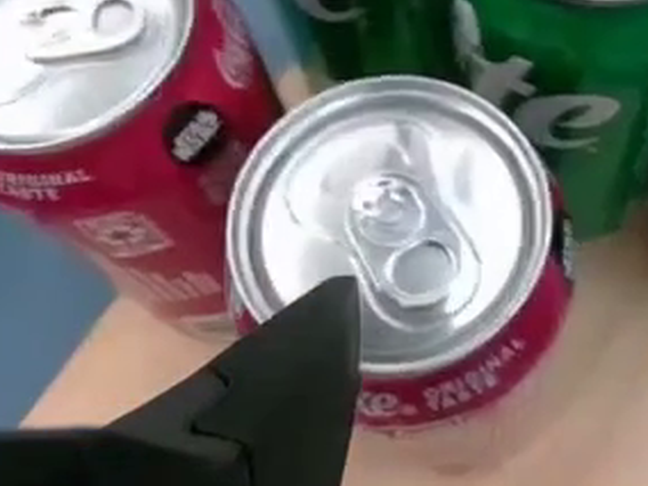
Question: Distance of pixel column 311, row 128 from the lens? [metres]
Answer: 0.133 m.

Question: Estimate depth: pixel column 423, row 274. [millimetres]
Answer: 117 mm.

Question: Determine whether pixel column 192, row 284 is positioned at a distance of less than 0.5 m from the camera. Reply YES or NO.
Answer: YES.

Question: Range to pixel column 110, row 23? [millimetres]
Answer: 148 mm.

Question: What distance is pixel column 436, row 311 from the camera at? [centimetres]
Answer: 11.4 cm.

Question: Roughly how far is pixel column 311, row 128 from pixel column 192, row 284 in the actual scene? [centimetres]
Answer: 7.7 cm.

